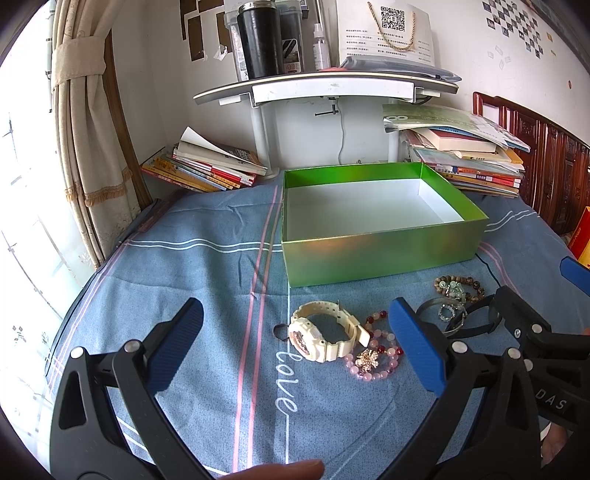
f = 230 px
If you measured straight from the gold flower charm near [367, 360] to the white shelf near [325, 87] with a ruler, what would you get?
34 cm

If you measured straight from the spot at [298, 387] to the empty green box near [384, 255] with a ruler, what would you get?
17 cm

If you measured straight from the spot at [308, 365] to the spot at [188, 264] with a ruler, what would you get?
24 cm

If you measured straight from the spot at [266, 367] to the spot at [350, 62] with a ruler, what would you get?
45 cm

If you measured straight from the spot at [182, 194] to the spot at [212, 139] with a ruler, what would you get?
19 cm

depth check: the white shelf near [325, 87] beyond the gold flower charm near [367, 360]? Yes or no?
Yes

